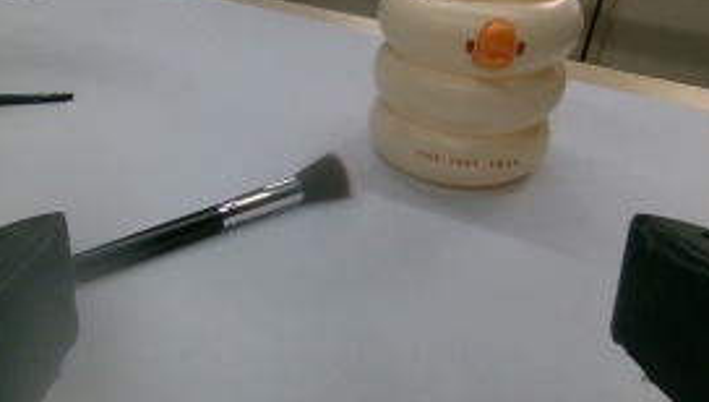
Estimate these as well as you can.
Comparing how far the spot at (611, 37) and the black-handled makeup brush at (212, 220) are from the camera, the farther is the spot at (611, 37).
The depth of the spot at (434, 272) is 263 mm.
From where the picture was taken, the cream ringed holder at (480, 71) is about 275 mm away.
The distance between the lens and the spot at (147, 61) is 447 mm.
